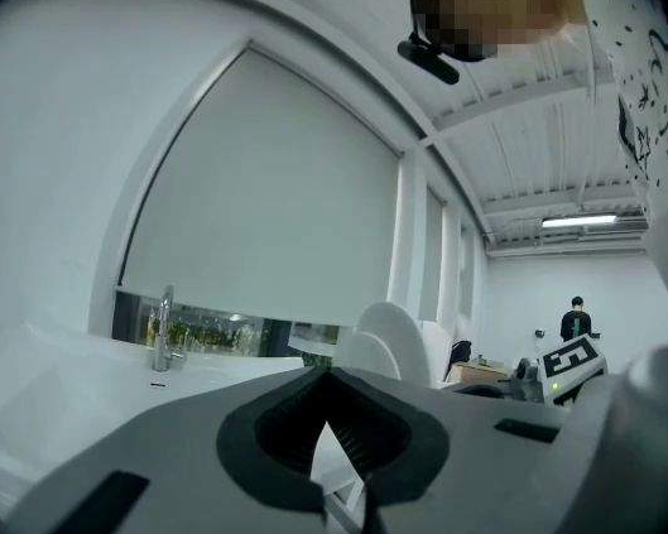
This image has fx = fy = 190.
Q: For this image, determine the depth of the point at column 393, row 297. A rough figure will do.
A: Estimated at 137 centimeters.
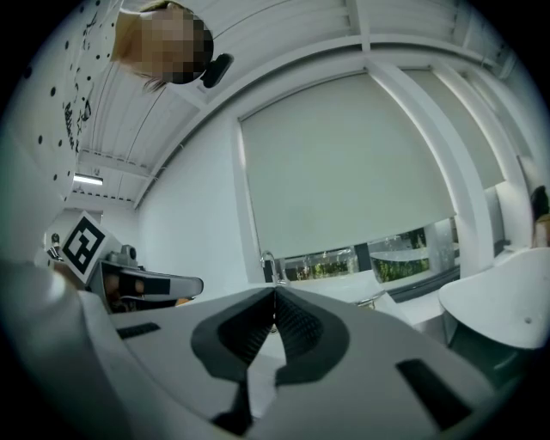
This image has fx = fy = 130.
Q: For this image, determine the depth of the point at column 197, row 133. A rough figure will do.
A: Estimated at 136 centimeters.
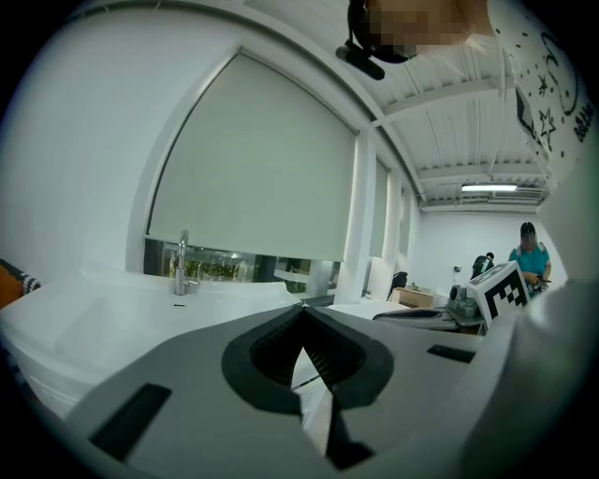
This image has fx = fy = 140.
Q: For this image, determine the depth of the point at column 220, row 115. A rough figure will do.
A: Estimated at 63 centimeters.
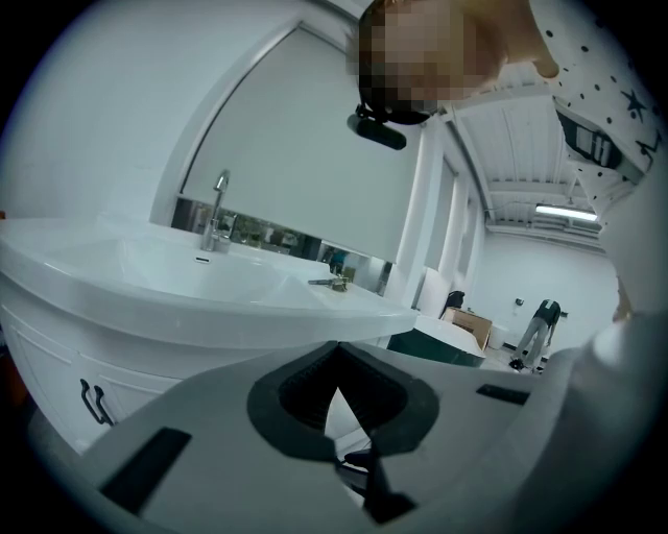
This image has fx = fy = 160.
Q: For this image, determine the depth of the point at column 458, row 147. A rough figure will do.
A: Estimated at 143 centimeters.
